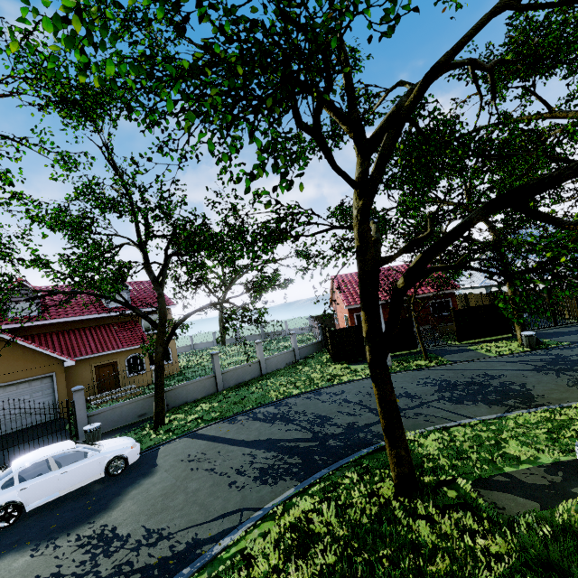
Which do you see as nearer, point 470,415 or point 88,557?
point 88,557

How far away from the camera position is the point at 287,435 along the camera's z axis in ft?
35.9

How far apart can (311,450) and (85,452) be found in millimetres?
7780

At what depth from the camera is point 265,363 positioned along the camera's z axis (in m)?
21.7

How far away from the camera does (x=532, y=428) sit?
8.68m

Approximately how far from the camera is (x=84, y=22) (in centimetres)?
328

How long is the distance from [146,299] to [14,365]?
1205 centimetres

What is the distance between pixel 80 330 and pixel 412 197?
24.8 m

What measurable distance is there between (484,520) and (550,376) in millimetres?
10484

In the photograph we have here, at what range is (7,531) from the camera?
25.9 ft

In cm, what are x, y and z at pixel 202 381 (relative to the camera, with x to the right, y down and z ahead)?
(-542, 582, 1816)

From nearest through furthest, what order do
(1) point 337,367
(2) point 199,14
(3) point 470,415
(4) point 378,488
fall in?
(2) point 199,14
(4) point 378,488
(3) point 470,415
(1) point 337,367

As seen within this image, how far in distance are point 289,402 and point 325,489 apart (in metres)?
7.41

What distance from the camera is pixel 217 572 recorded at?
562cm

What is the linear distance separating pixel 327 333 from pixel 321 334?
4030 mm

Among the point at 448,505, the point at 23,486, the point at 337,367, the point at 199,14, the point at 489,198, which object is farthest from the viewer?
the point at 337,367

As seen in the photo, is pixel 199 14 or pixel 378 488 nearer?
pixel 199 14

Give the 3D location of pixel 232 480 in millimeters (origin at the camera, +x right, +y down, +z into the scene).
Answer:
(-1672, 5686, 8562)

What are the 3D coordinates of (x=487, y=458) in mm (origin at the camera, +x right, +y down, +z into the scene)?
(5185, 4429, 7559)

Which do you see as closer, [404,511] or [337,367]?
[404,511]

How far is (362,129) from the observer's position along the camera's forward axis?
22.3 feet

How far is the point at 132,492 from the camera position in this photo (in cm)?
879

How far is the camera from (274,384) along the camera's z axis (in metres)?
18.2
